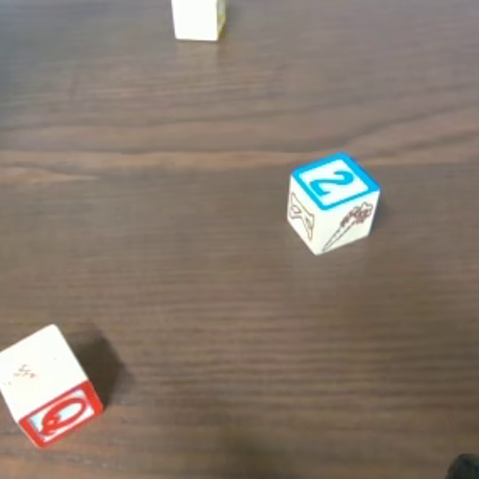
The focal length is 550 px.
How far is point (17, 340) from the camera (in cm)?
25.0
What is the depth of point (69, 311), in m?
0.256
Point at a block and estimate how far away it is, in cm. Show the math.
Location: (42, 380)
Edge pixels: (19, 341), (70, 432)
Size in pixels = √((70 − 19)² + (432 − 341)²) = 104 px
Actual size ≈ 4.1 cm
Distance from the camera = focal length × actual size / size in pixels = 550 × 4.1 / 104 = 21.7 cm
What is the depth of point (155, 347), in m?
0.240
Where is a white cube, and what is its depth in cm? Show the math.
Location: (333, 199)
Edge pixels: (290, 219), (375, 184)
Size in pixels = √((375 − 290)² + (219 − 184)²) = 92 px
Actual size ≈ 4.2 cm
Distance from the camera = focal length × actual size / size in pixels = 550 × 4.2 / 92 = 25.1 cm
